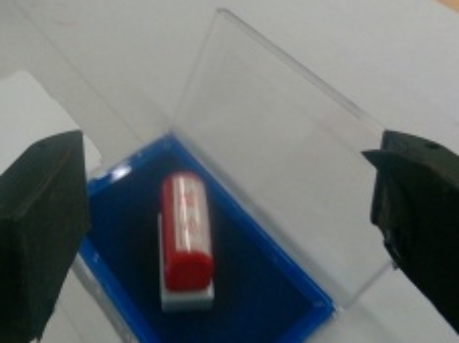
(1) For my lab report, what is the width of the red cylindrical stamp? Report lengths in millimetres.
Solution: 19
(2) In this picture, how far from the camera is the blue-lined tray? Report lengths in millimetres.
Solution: 197
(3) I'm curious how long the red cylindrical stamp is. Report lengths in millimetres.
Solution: 50
